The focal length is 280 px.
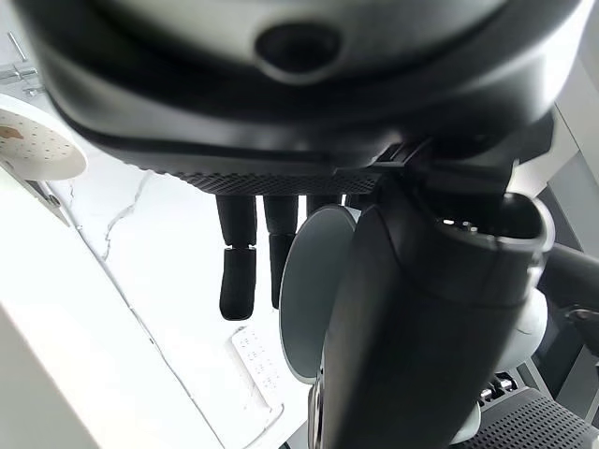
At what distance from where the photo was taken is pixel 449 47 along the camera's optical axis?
1.70 inches

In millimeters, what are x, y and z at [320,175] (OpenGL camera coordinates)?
(2, 14, -66)

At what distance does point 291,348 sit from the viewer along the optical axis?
0.503 feet

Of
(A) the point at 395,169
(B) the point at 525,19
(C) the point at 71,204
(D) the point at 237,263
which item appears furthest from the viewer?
(C) the point at 71,204

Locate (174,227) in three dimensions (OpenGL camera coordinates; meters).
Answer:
(-0.344, 0.020, -0.710)

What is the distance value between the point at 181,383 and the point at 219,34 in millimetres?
758

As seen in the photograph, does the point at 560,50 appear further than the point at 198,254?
No

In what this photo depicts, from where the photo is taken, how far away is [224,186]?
0.089 metres

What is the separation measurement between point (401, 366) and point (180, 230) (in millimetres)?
743

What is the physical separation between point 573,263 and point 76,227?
2.652 ft

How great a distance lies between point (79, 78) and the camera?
4.8cm

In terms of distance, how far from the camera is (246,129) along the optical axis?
52mm

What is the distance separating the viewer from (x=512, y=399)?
14.9cm

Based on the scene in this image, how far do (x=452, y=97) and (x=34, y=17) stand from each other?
0.069m

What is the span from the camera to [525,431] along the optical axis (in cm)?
12.9

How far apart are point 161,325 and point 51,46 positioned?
71.0 cm

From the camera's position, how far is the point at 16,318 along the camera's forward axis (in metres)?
0.166

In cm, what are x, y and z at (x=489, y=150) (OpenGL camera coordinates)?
(3.4, 1.6, -5.4)

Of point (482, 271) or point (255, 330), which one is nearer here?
point (482, 271)

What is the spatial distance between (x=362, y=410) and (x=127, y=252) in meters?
0.727

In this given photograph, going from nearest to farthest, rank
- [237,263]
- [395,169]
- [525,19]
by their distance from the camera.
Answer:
[525,19] < [395,169] < [237,263]

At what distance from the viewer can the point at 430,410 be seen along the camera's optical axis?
0.064m

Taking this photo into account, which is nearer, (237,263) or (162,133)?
(162,133)
